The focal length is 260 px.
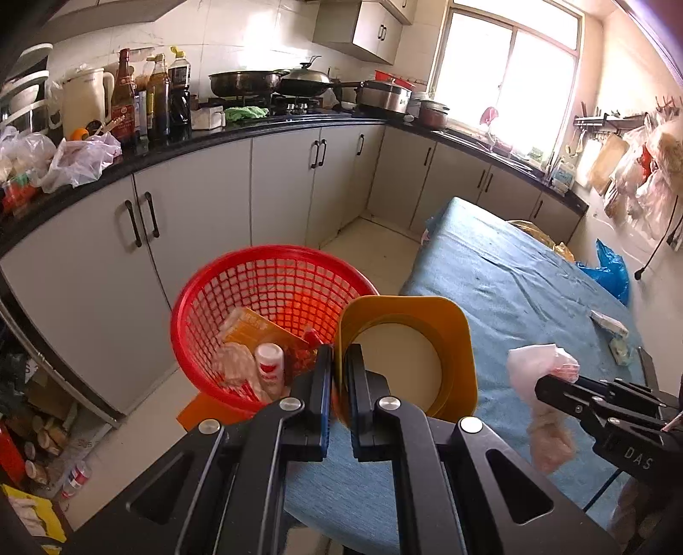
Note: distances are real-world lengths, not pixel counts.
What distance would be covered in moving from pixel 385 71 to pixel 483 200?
1.381 meters

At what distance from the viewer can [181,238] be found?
0.636m

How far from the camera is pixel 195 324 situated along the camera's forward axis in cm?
23.9

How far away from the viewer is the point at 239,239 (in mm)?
872

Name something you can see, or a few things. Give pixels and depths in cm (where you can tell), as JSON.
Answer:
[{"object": "red basket", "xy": [273, 316]}, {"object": "yellow tub", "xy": [406, 354], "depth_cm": 12.5}]

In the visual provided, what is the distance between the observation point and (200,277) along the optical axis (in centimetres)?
24.9

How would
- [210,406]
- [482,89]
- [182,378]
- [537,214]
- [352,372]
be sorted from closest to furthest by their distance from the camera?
[352,372], [210,406], [182,378], [537,214], [482,89]

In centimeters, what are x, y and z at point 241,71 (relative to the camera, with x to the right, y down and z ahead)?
(-35.5, -77.4, 66.9)

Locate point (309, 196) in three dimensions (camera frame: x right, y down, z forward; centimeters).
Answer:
(-13.8, -40.0, 115.0)

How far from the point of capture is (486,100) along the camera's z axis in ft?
4.777

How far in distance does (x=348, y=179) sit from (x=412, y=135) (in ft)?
1.800

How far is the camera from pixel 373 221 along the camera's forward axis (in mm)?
1920

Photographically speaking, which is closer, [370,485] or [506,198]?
[370,485]

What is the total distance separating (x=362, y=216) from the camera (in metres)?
1.915

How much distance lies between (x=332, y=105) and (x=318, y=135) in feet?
2.375

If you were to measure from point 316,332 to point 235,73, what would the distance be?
95.6cm

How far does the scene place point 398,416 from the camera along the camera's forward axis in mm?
69

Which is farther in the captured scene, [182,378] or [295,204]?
[295,204]
